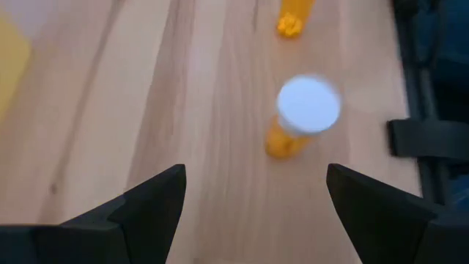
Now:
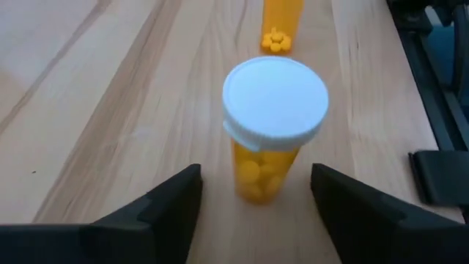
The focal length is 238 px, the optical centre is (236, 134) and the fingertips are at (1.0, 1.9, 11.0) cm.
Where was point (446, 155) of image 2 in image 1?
[412, 124]
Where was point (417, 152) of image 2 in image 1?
[392, 121]
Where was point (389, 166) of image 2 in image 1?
[372, 131]
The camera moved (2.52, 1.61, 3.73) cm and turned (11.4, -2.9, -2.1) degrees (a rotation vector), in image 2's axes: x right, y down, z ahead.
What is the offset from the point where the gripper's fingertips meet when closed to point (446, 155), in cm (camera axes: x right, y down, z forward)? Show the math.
In image 1: (412, 124)
Lens distortion: small
Corrected for the turn = (412, 124) rotated by (-11.4, 2.9, 2.1) degrees = (434, 179)
Disparity in y = 179 - 155 = 24 px
Pixels from centre = 179 - 134 = 45 px
Depth = (focal length · move down - pixels from centre · move ahead) / disparity = (238 · 1.61 - 45 · 3.73) / 24 = (383.18 - 167.85) / 24 = 215.33 / 24 = 9.0 cm
Right of the camera = (x - centre x) · depth / focal length = (446 - 236) · 9.0 / 238 = 7.9 cm
Down from the camera = (y - centre y) · depth / focal length = (155 - 134) · 9.0 / 238 = 0.8 cm
Offset = (right, down, depth) - fingertips = (7.9, 0.8, 9.0) - (1.0, 1.9, 11.0) = (6.9, -1.1, -2.0) cm
Between the fingers? no
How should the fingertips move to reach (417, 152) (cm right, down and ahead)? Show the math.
In image 1: (392, 121)
Lens distortion: small
Corrected for the turn = (392, 121) rotated by (-11.4, 2.9, 2.1) degrees = (411, 175)
Disparity in y = 175 - 152 = 23 px
Pixels from centre = 175 - 134 = 41 px
Depth = (focal length · move down - pixels from centre · move ahead) / disparity = (238 · 1.61 - 41 · 3.73) / 23 = (383.18 - 152.93) / 23 = 230.25 / 23 = 10.0 cm
Right of the camera = (x - centre x) · depth / focal length = (417 - 236) · 10.0 / 238 = 7.6 cm
Down from the camera = (y - centre y) · depth / focal length = (152 - 134) · 10.0 / 238 = 0.8 cm
Offset = (right, down, depth) - fingertips = (7.6, 0.8, 10.0) - (1.0, 1.9, 11.0) = (6.6, -1.1, -1.0) cm
Between the fingers? no
